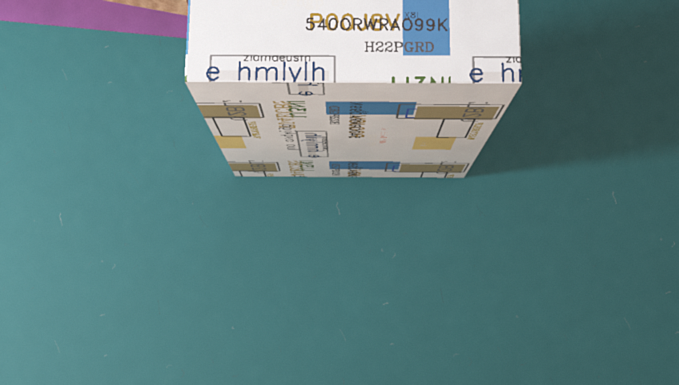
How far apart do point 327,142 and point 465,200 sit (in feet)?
0.474

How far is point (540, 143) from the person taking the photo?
66.5cm

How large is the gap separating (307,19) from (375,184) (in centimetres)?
22.6

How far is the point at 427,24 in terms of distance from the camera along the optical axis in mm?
453

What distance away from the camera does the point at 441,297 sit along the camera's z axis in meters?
0.641

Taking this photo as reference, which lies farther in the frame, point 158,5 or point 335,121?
point 158,5

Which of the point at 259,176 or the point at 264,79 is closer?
the point at 264,79

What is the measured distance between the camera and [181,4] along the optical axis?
26.22 inches

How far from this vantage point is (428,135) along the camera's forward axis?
545 millimetres

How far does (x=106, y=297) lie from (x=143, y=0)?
230 mm

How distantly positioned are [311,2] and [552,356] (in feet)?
1.078

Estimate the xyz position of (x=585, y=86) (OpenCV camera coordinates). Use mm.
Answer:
(191, -82, 674)

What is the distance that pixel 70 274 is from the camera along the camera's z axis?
2.116 ft

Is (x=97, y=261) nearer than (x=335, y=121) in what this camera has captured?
No

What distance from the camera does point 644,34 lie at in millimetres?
683

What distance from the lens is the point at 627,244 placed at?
64.9 centimetres

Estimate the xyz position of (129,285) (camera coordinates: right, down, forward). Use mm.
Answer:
(-156, 69, 643)
